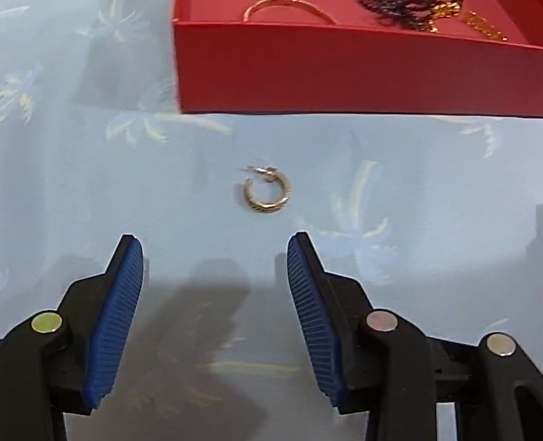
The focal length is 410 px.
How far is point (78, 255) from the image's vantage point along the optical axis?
0.460 feet

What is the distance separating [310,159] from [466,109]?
3.54 inches

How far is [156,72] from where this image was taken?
0.602 ft

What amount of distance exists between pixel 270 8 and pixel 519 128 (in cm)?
15.9

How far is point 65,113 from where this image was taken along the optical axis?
0.548ft

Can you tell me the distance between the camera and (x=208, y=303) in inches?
5.51

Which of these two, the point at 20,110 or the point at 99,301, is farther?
the point at 20,110

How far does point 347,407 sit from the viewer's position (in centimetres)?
7.6

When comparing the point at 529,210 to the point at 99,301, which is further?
the point at 529,210

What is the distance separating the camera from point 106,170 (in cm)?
15.7

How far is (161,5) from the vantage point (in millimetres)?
207

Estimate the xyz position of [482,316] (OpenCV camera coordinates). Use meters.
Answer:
(0.084, 0.042, 0.148)

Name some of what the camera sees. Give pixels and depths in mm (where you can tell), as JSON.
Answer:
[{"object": "gold hoop earring", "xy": [263, 193]}, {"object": "red box", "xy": [380, 82], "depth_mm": 166}]

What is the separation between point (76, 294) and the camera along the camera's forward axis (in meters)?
0.089

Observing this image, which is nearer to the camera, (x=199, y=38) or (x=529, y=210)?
(x=199, y=38)

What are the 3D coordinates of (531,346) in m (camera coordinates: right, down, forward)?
(0.109, 0.058, 0.143)

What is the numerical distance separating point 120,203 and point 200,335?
0.060 m

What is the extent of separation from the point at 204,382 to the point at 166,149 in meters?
0.094
